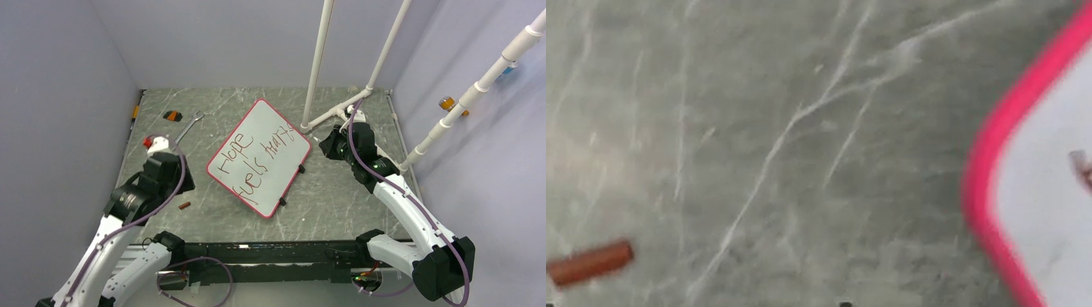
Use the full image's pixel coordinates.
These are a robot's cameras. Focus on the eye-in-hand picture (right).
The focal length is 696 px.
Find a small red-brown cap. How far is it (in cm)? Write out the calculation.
Location: (590, 264)
Edge pixels: (550, 277), (632, 251)
Apparent size = sqrt((632 - 550)**2 + (277 - 251)**2) = 86 px
Physical size ~ 4.1 cm
Depth = focal length * physical size / apparent size = 696 * 4.1 / 86 = 33.2 cm
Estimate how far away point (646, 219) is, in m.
0.338
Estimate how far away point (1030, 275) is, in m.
0.206
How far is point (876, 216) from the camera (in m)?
0.351
